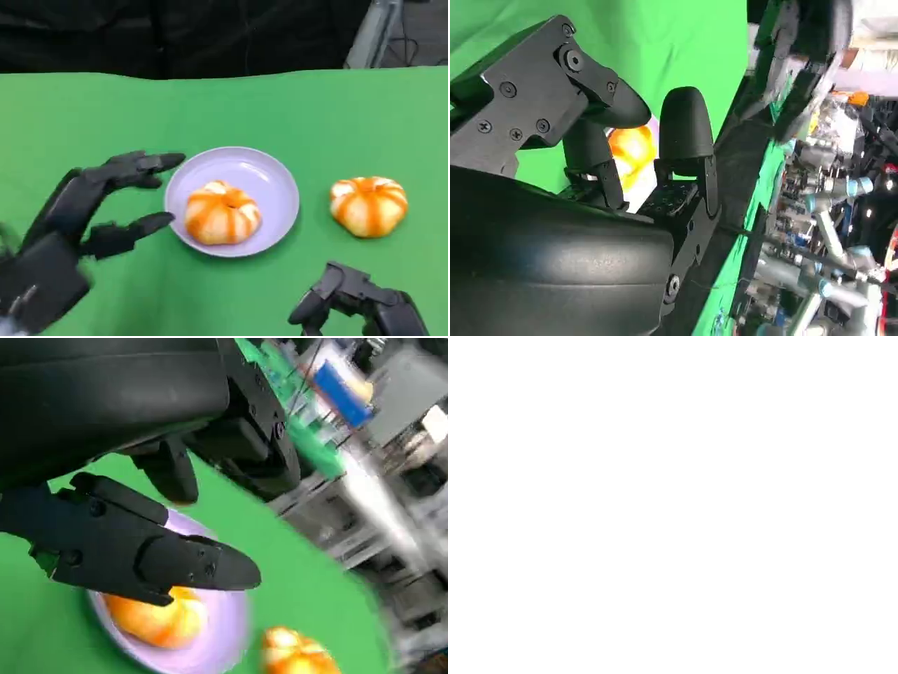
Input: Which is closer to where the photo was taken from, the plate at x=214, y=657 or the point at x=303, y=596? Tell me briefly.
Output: It looks like the plate at x=214, y=657 is nearer.
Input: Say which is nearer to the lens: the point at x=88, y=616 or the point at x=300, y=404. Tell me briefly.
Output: The point at x=88, y=616, I think.
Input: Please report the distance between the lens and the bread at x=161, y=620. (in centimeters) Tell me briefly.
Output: Maybe 28.6cm.
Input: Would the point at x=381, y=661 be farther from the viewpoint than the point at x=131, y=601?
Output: Yep.
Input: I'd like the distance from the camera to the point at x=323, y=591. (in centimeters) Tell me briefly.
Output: 60.1cm, roughly.
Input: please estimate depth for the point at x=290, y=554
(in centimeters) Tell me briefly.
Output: Estimated at 60.3cm.
